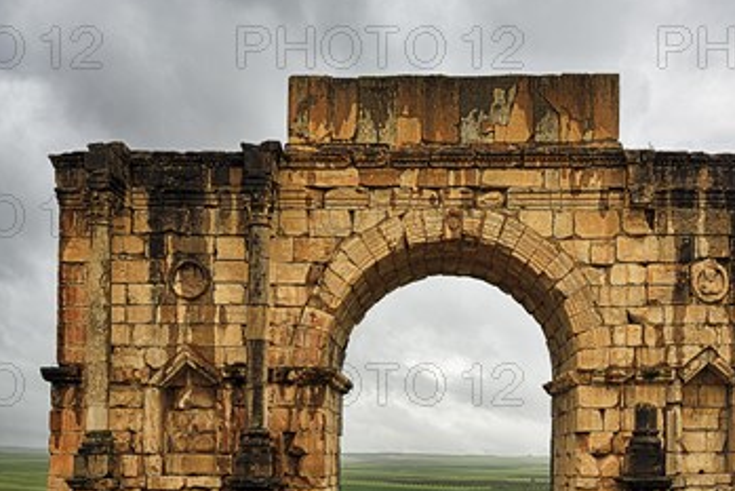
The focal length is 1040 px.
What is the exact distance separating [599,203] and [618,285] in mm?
1232

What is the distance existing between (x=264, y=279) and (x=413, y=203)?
7.95ft

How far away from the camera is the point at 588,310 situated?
14.8 meters

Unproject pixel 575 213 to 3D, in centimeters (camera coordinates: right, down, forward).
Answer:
(305, -46, 1505)

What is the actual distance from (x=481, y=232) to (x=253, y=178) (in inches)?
132

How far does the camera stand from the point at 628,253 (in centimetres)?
1495

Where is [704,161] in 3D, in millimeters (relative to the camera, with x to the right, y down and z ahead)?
(4932, -1238, 14949)

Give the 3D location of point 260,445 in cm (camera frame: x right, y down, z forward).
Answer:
(-146, 273, 1427)

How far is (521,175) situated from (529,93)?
1.26 m

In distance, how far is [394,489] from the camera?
78.6 m

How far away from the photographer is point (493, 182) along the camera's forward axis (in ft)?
49.7

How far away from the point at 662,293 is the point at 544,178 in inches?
94.7

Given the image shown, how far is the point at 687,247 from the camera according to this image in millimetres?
14879

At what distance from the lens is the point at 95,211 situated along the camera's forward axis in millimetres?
15189

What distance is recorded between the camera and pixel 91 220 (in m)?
15.2

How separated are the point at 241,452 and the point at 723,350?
23.0ft

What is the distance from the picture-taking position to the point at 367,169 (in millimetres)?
15278

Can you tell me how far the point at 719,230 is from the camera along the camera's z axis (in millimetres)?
14929
